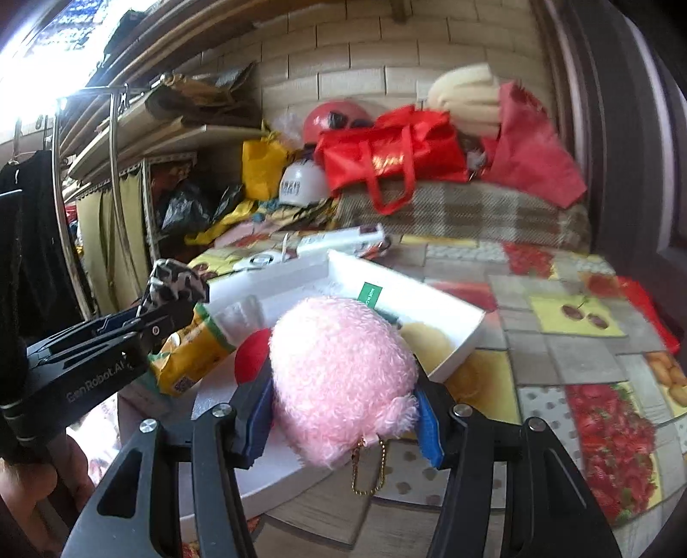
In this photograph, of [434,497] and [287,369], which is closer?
[287,369]

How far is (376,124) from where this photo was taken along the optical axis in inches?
26.24

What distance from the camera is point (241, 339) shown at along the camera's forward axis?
0.22 meters

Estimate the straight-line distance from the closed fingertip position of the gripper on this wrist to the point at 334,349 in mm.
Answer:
40

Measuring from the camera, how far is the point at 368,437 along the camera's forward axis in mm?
80

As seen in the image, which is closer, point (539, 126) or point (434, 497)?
point (434, 497)

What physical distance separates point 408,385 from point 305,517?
108 mm

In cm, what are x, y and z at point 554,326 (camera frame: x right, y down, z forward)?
(26.4, 4.5, 24.6)

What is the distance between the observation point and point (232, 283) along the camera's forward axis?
1.024 ft

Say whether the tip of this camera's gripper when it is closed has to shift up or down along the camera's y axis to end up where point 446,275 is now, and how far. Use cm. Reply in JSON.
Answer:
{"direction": "up", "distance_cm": 6.0}

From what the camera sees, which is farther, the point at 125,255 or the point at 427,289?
the point at 125,255

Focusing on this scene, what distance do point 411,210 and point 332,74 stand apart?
0.72 meters

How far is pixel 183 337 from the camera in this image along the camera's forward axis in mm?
181

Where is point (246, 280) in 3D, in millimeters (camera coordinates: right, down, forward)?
(-121, -12, 325)

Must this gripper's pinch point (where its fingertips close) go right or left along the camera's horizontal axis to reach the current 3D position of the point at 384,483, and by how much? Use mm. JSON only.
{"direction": "right", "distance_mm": 26}

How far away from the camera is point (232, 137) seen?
0.84m

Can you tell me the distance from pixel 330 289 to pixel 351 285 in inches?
1.14

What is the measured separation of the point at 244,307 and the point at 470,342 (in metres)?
0.21

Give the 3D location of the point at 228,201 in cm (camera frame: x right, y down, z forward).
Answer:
(-40.4, -31.8, 85.7)

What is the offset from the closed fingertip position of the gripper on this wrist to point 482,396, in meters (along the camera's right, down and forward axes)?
(0.116, 0.052, 0.055)

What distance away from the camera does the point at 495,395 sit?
0.598 feet

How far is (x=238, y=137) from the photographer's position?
0.84 metres

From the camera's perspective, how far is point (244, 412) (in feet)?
0.25

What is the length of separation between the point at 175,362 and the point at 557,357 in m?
0.36

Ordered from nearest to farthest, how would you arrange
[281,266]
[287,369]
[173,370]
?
[287,369], [173,370], [281,266]

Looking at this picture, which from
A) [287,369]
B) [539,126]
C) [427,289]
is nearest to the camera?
[287,369]

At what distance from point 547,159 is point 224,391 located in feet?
2.51
